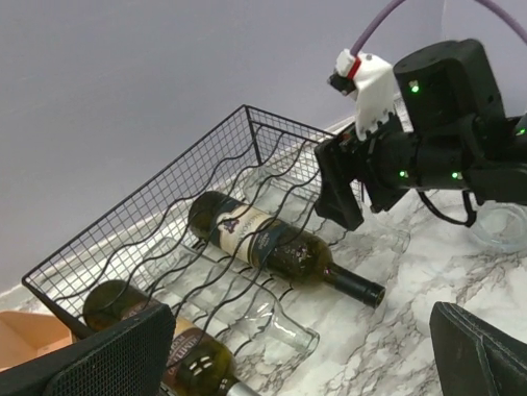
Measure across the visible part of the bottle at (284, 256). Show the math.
Actual span ≈ 6.7 cm
Opposite edges: (277, 274), (298, 227)
Span in the image = √((298 − 277)² + (274 − 227)²) = 51 px
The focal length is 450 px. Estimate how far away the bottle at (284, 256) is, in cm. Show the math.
Distance = focal length × actual span / span in the image = 450 × 6.7 / 51 = 59.1 cm
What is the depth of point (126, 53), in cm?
56.0
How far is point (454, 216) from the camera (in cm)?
68.1
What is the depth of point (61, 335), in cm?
57.3
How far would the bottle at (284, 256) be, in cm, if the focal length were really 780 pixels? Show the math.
Distance = focal length × actual span / span in the image = 780 × 6.7 / 51 = 102.5 cm
